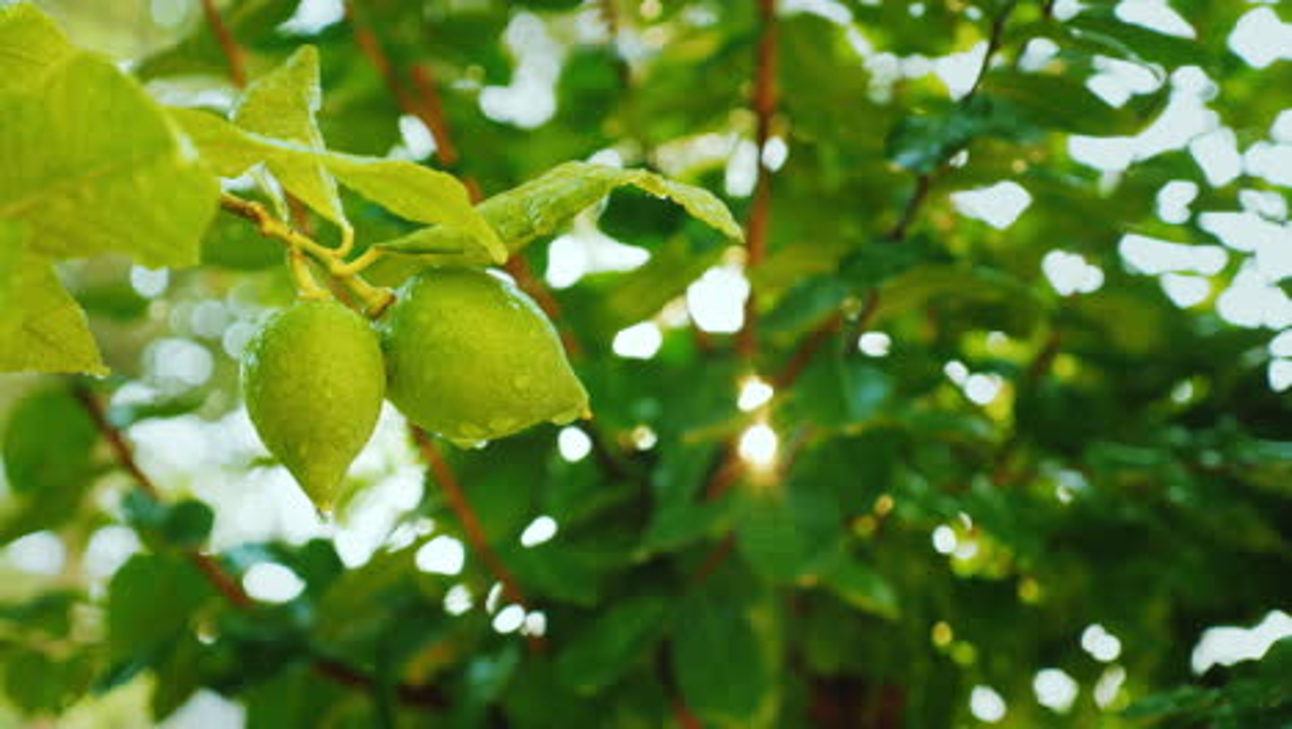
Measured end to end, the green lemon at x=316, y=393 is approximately 2.5 in.
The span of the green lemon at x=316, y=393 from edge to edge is 1.6 in.
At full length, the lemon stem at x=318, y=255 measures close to 2.4 in.
